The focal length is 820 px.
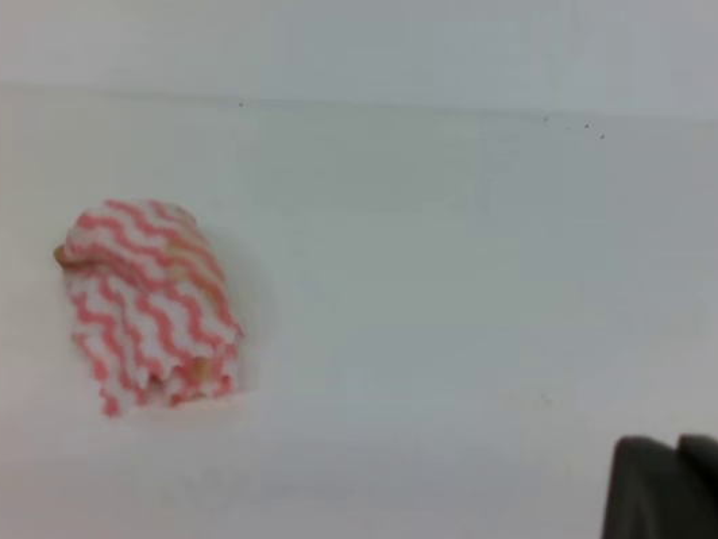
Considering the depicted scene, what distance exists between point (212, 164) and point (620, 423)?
10.87 inches

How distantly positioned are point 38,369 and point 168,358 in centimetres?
5.6

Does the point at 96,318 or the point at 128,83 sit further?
the point at 128,83

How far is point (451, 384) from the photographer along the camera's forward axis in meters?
0.36

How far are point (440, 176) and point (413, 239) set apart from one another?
0.228ft

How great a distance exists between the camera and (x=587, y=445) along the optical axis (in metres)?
0.34

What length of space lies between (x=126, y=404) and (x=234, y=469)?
0.06m

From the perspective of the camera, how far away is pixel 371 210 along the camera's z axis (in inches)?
18.24

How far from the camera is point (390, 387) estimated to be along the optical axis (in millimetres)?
356

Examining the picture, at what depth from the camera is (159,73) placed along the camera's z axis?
574 mm

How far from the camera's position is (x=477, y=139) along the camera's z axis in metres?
0.54

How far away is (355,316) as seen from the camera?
0.39m

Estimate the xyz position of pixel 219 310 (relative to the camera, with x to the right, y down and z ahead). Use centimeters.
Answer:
(-6.5, 1.9, 37.8)

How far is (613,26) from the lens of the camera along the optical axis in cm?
56.3

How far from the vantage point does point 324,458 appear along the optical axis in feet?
1.06

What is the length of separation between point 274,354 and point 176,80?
11.23 inches

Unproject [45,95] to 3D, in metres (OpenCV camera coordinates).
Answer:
(-0.213, -0.118, 0.556)

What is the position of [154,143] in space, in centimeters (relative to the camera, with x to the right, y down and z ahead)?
(-12.7, -7.8, 51.0)

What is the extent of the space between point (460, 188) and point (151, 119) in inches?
8.14

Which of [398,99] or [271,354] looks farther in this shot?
[398,99]
